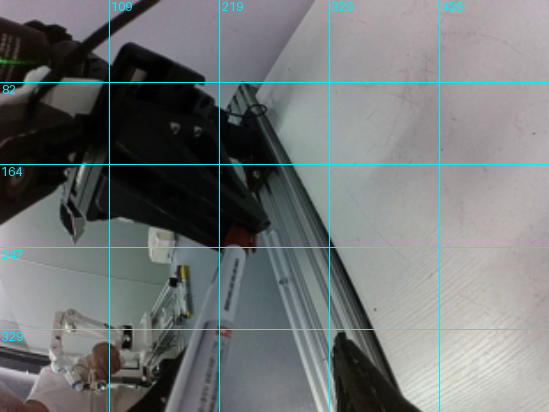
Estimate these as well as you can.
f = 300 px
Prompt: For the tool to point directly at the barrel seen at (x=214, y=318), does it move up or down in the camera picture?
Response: up

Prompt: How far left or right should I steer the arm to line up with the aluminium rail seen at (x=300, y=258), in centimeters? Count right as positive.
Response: 4.1

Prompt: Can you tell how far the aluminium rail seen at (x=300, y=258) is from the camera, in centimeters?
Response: 38.3

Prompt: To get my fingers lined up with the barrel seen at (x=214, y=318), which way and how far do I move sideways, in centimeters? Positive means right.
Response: -1.7

